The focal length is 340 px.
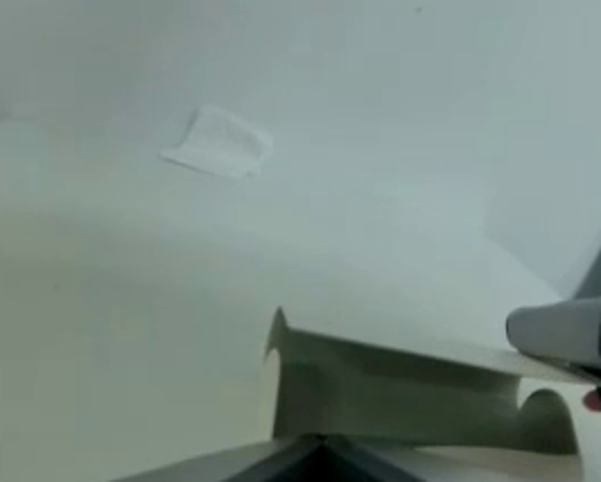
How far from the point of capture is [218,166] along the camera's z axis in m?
0.428

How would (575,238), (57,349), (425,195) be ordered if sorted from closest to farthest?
(57,349)
(425,195)
(575,238)

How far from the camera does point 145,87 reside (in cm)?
40.3

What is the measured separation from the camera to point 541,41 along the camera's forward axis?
0.414m

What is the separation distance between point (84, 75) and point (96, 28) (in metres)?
0.061

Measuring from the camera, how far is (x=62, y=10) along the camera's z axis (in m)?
0.338

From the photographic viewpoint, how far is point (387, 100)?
447 millimetres

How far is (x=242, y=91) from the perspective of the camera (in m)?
0.423

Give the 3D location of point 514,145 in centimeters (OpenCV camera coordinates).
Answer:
(34.9, -16.3, 49.6)

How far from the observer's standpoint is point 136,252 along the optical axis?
210 millimetres

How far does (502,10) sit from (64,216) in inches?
22.62

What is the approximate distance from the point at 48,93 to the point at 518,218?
30.44 inches

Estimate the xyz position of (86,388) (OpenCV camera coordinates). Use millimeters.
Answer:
(-84, 56, 115)

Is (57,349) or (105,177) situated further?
(105,177)

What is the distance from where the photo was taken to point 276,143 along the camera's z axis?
0.462m

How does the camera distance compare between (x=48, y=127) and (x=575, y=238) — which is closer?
(x=48, y=127)

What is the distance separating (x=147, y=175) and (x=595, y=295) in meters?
0.925

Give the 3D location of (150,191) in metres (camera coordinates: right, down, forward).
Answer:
(-0.139, -0.047, 0.304)

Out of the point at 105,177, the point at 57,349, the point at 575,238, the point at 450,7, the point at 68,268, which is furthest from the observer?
the point at 575,238

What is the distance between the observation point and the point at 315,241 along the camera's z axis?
310mm

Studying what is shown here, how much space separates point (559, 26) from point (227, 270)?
0.598 metres

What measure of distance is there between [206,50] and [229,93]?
0.197 feet

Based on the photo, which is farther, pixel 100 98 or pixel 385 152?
pixel 385 152
